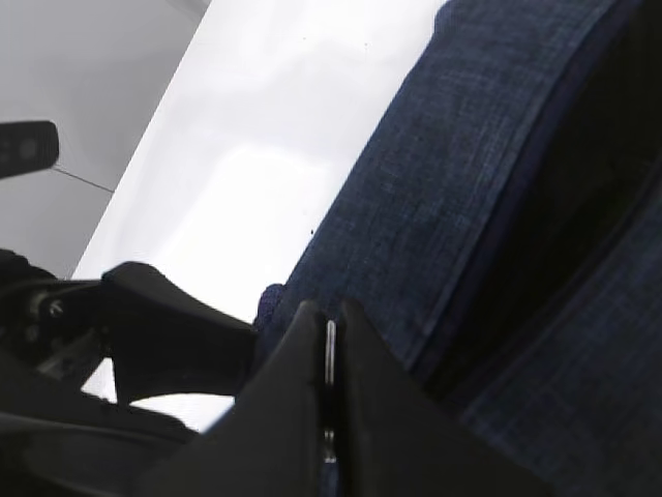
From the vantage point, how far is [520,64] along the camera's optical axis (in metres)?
0.148

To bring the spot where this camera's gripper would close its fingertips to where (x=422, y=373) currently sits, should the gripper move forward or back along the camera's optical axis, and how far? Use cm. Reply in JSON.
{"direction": "forward", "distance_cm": 3.7}

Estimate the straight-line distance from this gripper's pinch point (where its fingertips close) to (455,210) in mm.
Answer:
61

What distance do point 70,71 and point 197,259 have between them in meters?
0.526

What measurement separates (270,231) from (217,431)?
0.425 meters

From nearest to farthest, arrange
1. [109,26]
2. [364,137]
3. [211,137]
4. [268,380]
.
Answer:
1. [268,380]
2. [364,137]
3. [211,137]
4. [109,26]

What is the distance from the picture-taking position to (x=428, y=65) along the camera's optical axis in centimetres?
16.5

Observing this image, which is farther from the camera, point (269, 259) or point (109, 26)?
point (109, 26)

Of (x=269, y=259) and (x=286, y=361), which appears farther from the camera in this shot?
(x=269, y=259)

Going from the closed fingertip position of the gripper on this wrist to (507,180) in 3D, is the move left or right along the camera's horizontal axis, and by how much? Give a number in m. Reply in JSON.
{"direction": "right", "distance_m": 0.052}

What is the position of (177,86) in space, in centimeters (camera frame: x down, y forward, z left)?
(-20.5, 72.6, 22.2)

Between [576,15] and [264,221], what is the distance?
38.9cm

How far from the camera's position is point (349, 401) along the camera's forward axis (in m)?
0.081

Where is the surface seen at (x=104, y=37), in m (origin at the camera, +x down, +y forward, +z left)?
(-0.329, 0.875, 0.390)

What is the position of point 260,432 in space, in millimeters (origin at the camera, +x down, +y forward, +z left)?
(27, 69, 10)

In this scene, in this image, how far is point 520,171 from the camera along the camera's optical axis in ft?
0.482

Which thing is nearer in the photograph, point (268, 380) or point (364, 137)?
point (268, 380)

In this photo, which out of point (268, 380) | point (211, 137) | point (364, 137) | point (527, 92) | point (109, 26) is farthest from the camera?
point (109, 26)

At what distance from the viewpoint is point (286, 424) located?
7.1 cm

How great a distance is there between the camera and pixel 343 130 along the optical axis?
0.466 meters

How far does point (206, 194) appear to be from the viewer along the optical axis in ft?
1.929

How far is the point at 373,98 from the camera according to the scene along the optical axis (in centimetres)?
45.3

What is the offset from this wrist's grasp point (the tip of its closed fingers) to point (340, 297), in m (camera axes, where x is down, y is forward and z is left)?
(-0.003, 0.047, -0.004)

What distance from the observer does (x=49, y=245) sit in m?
0.956

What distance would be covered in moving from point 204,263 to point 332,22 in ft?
0.944

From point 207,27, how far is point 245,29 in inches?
4.19

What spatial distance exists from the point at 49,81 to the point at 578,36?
0.928 m
